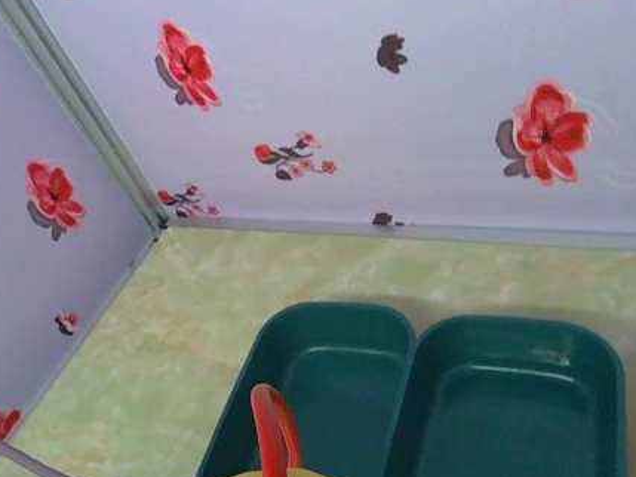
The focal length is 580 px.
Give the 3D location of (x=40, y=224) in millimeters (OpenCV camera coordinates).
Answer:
(-392, -20, 787)

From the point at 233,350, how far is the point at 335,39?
0.36 metres

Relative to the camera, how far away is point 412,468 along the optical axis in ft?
1.62

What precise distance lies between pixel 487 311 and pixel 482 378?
0.279 feet

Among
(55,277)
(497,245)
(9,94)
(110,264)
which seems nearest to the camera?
(497,245)

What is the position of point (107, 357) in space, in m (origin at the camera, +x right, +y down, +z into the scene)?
(-0.278, 0.158, 0.733)

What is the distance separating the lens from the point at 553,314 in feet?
1.91

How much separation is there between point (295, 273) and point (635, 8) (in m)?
0.44

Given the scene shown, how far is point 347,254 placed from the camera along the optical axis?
735mm

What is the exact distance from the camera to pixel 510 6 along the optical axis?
0.53 metres

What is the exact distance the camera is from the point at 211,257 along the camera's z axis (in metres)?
0.82

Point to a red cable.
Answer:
[275,454]

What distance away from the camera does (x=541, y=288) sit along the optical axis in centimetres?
60.7

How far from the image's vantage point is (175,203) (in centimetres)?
93.4

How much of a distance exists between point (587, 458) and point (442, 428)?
0.12 m

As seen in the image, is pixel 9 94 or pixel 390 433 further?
pixel 9 94

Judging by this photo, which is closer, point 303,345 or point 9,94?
point 303,345

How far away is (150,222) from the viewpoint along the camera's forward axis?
954 mm
